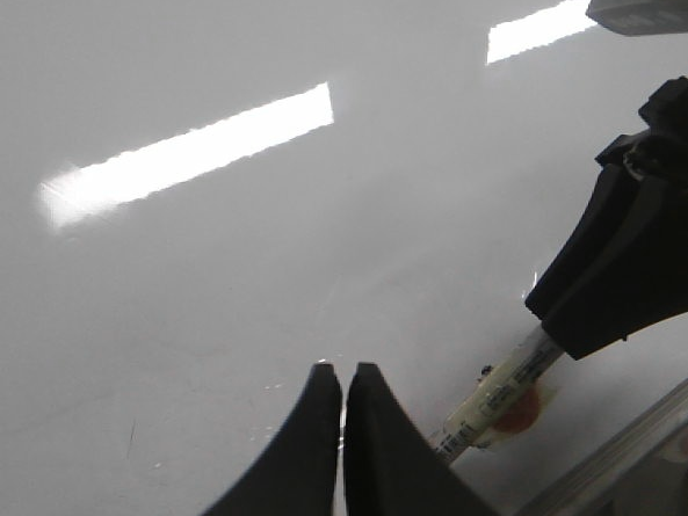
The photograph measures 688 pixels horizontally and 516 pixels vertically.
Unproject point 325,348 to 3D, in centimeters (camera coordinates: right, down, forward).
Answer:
(-1.0, 4.8, 30.3)

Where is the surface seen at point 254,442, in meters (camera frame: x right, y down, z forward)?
(-0.043, 0.088, 0.276)

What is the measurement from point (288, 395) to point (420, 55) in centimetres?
25.2

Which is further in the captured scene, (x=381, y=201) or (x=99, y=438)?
(x=381, y=201)

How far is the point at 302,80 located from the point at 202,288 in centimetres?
15.1

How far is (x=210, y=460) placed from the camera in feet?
0.877

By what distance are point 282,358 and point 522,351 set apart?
119 mm

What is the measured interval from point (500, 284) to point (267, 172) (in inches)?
6.16

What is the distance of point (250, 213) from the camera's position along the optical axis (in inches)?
12.42

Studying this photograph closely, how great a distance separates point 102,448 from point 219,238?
11.3cm

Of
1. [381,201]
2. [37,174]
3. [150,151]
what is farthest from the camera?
[381,201]

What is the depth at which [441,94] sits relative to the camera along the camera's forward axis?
0.391 m

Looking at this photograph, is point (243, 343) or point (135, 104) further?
point (135, 104)

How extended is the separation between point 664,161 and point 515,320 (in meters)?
0.150

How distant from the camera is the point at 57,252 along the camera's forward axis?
0.913 feet

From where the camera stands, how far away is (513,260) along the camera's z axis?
0.361 meters

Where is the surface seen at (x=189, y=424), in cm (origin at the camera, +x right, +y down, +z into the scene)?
(-7.2, 7.8, 27.0)

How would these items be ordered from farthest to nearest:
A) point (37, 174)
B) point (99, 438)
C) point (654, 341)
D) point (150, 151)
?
point (654, 341)
point (150, 151)
point (37, 174)
point (99, 438)

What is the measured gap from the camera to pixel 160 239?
29.6cm

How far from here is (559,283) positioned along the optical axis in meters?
0.236

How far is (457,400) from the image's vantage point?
31.6cm

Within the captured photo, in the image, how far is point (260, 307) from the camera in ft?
0.982

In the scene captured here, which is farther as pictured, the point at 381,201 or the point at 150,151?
the point at 381,201
